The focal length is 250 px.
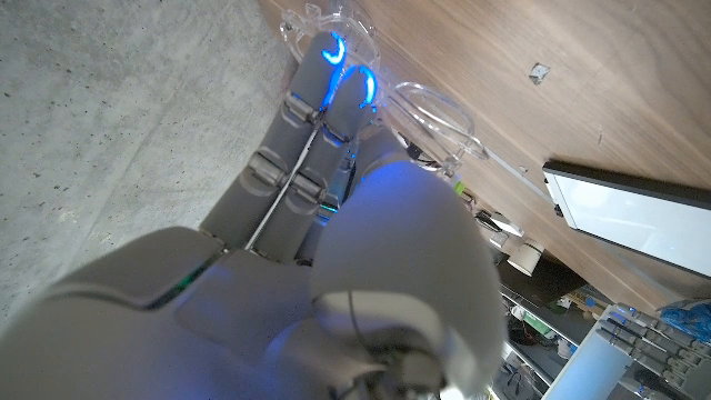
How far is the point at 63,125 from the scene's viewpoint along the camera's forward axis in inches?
14.52

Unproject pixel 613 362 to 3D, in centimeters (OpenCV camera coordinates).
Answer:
(159.7, 88.0, 149.6)

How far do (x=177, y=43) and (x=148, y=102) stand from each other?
0.118m

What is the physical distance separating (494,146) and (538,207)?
21.1 centimetres

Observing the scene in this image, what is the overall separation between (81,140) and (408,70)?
552 millimetres

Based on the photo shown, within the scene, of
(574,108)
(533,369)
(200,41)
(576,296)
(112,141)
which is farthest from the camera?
(533,369)

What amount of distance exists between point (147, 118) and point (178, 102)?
7.6 cm

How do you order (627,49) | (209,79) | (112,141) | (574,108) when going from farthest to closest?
(209,79) → (112,141) → (574,108) → (627,49)

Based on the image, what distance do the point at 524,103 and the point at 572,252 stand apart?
545 mm

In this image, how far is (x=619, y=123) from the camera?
253mm

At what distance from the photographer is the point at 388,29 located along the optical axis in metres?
0.359

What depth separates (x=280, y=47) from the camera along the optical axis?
0.798m

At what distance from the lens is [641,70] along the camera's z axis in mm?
201

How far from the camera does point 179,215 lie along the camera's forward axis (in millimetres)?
836

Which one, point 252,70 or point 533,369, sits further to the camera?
point 533,369

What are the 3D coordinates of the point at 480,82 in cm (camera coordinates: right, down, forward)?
(17.5, -15.3, 33.1)

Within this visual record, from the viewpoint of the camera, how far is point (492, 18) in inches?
9.59

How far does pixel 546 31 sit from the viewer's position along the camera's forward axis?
8.77 inches

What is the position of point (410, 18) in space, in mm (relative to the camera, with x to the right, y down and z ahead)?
(76, -220, 312)

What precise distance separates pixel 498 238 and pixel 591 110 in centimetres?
98.0

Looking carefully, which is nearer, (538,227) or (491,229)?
(538,227)

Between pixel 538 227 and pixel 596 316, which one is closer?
pixel 538 227

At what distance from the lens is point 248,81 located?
74.4 centimetres
